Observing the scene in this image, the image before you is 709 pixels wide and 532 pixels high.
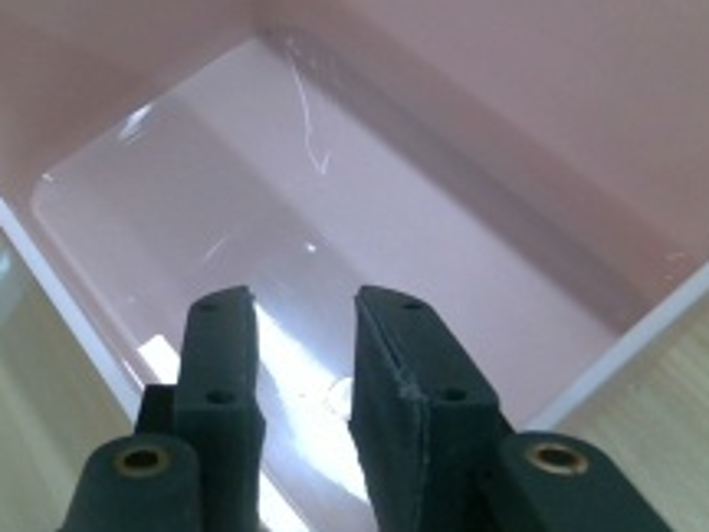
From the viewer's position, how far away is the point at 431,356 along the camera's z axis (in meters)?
0.087

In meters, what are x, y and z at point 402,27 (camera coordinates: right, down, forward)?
(0.016, -0.089, 0.279)

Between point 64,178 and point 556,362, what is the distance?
0.199 meters

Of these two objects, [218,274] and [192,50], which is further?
[192,50]

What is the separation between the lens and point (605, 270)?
253 millimetres

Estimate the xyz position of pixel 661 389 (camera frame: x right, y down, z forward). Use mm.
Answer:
(94, 39, 237)

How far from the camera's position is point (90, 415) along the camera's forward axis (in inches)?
9.11

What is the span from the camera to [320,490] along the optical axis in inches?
8.56

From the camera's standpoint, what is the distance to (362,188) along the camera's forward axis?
0.274 meters

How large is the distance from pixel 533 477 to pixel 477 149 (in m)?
0.220

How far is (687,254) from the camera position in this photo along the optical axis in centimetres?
23.9

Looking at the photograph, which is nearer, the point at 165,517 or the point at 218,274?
the point at 165,517

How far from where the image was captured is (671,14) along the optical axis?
0.691 feet

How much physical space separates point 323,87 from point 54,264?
0.130m

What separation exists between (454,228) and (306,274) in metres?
0.055

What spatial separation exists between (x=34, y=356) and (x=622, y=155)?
0.209 meters

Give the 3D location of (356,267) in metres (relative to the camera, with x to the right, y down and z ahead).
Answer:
(0.000, 0.001, 0.257)

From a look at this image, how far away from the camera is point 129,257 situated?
26.2cm

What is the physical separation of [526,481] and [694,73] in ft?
0.585

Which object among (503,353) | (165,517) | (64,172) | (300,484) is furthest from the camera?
(64,172)

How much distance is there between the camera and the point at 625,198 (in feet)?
0.815

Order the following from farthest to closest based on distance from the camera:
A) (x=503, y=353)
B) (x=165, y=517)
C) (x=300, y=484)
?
(x=503, y=353) > (x=300, y=484) > (x=165, y=517)
